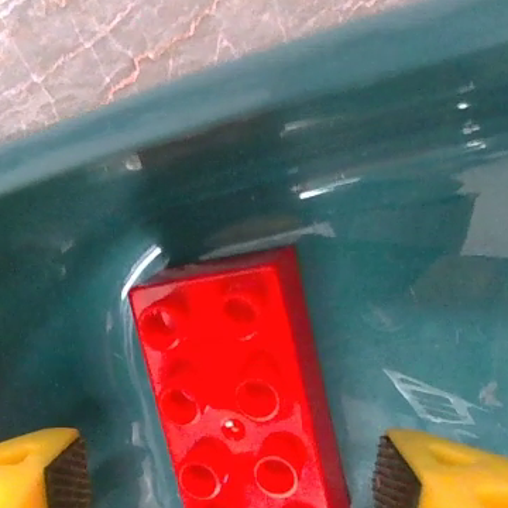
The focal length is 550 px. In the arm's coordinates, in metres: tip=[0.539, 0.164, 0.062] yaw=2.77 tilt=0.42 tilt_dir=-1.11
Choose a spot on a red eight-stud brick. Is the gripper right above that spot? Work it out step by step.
Red eight-stud brick: pixel (230, 380)
Where the gripper would land: (253, 417)
Error right in the picture ≈ -0.005 m
Error up in the picture ≈ 0.007 m
Picture right, in the arm's axes = (cos(yaw), sin(yaw)) = (cos(2.77), sin(2.77)) = (-0.932, 0.363)
Picture up, in the arm's axes = (-sin(yaw), cos(yaw)) = (-0.363, -0.932)
Move = error right * picture right + error up * picture up = -0.005 * (-0.932, 0.363) + 0.007 * (-0.363, -0.932) = (0.002, -0.008) m
New position = tip + move = (0.539, 0.164) + (0.002, -0.008) = (0.541, 0.156) m
Distance to move = sqrt(0.002^2 + (-0.008)^2) = 0.008 m
Lined up (within 0.02 m)? 0.008 < 0.02, so yes
